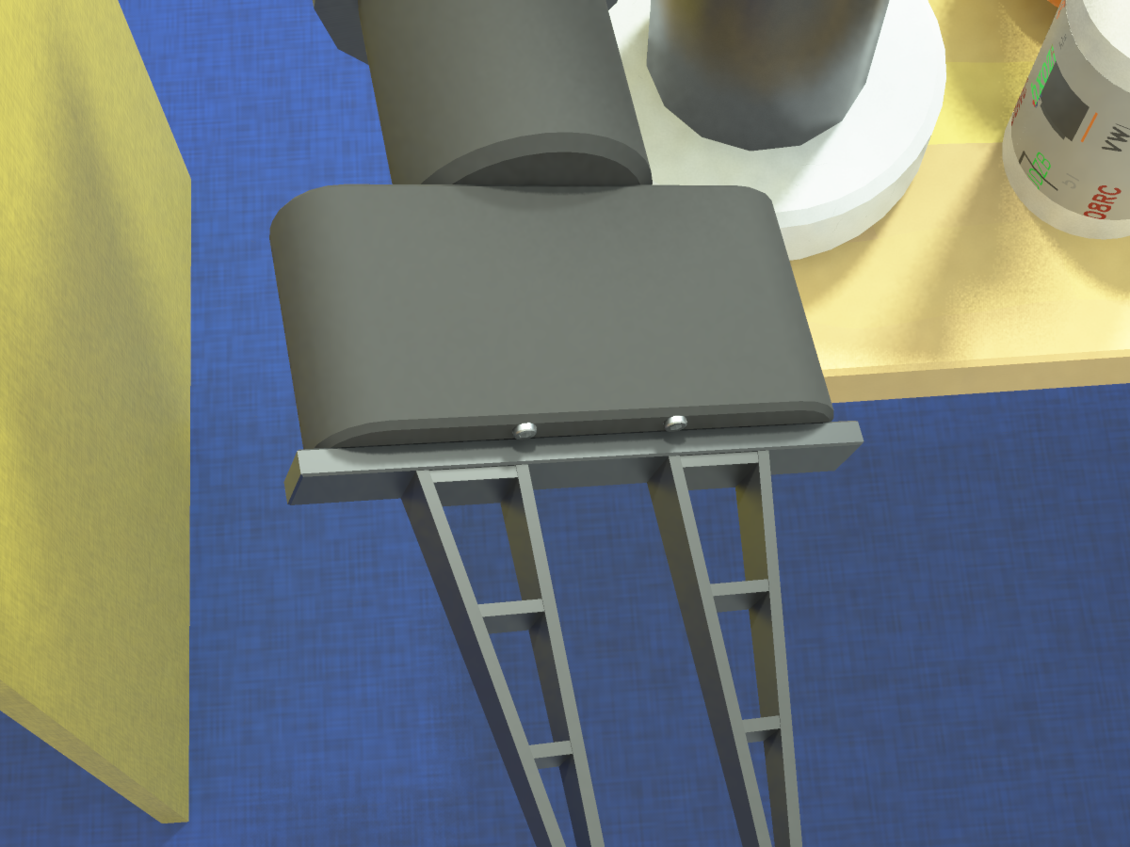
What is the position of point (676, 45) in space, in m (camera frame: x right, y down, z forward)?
(0.036, -0.123, 0.586)

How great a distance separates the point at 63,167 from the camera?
1106mm

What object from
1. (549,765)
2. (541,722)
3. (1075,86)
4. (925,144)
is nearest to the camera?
(549,765)

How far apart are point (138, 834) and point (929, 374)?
0.90 metres

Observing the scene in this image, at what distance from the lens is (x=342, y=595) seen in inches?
55.66

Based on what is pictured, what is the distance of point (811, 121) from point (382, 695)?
867mm

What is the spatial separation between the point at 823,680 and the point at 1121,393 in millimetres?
349

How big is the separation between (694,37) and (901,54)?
0.10m

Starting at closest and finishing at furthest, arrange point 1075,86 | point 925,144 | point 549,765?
point 549,765
point 1075,86
point 925,144

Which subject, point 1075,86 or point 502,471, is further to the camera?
point 1075,86

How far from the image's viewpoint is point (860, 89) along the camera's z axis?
24.55 inches

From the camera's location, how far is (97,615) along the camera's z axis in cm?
111.5

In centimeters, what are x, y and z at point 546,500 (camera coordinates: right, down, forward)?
(-1.5, 6.1, 144.1)

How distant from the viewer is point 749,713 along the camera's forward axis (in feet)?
4.53

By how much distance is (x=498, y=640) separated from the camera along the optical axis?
1400 millimetres

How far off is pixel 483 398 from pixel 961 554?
1.11 metres

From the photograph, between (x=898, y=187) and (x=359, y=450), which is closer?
(x=359, y=450)

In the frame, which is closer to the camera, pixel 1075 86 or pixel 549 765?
pixel 549 765

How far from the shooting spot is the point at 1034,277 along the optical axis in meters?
0.64

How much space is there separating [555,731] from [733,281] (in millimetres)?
109

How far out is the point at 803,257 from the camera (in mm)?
638

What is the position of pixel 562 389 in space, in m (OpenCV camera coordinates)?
(0.000, -0.007, 0.372)

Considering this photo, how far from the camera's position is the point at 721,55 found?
0.57m
